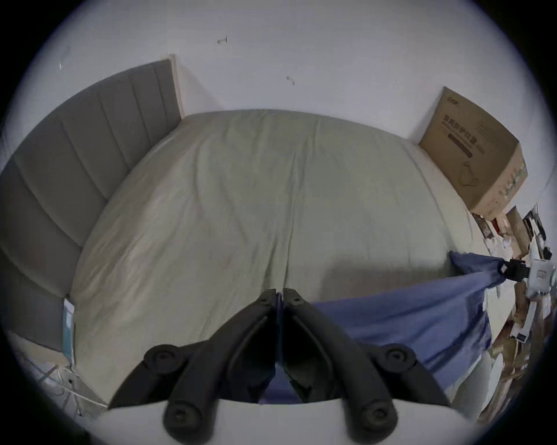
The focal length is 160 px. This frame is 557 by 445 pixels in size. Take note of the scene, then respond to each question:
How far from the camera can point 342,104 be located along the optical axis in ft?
2.260

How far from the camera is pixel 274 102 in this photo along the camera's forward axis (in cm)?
70.8

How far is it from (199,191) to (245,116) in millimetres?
515

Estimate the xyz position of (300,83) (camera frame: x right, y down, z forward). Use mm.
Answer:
(105, -692, 616)

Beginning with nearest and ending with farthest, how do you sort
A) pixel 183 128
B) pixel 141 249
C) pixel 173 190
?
pixel 141 249
pixel 173 190
pixel 183 128

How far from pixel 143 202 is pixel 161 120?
480 mm

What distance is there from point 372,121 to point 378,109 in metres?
0.086

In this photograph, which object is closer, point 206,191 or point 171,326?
point 171,326

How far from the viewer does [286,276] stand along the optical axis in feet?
0.837

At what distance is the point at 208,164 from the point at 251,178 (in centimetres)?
14.2

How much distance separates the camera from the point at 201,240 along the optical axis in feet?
0.917

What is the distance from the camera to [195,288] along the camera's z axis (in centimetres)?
22.9

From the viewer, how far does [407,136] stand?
763mm

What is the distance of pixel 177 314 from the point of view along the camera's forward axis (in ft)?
0.661

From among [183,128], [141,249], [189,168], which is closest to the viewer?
[141,249]

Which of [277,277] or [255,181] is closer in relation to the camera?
[277,277]

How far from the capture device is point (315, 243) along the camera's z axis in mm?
293

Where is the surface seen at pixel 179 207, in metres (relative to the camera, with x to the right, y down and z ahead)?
(-0.217, -0.034, 0.318)

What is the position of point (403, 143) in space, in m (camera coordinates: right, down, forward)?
(0.708, -0.452, 0.690)

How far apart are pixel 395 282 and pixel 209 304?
331 millimetres

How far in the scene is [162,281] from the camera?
8.96 inches

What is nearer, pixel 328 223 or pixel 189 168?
pixel 328 223

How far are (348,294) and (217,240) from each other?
0.245m
